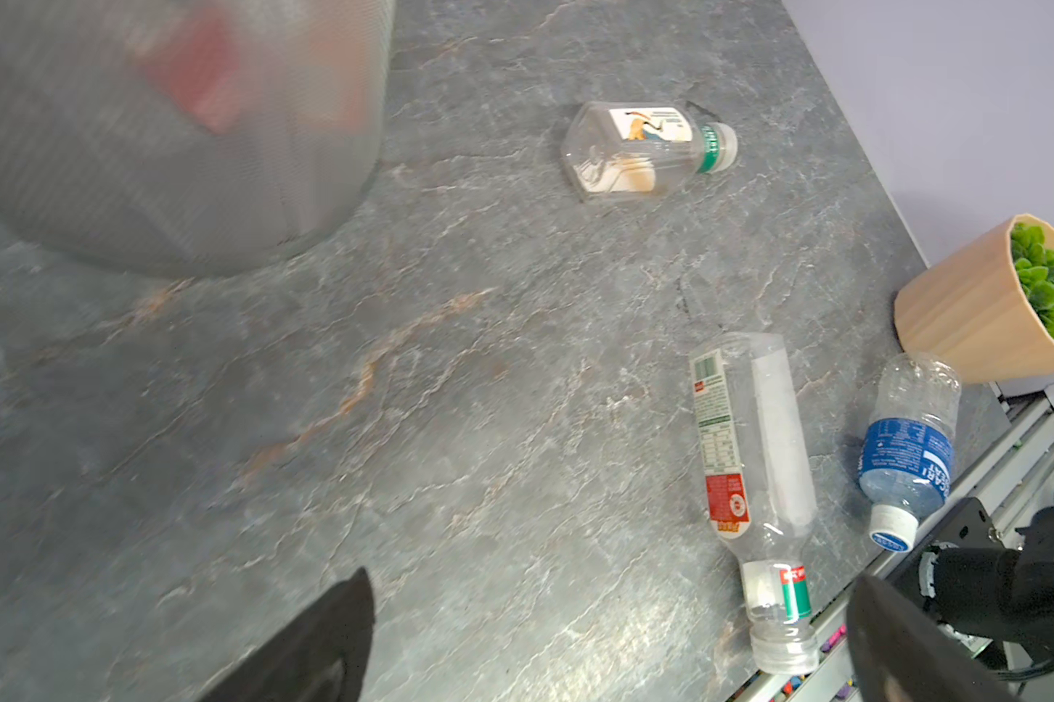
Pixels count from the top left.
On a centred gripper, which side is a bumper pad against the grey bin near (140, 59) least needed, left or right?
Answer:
right
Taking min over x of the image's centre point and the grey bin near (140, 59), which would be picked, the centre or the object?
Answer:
the object
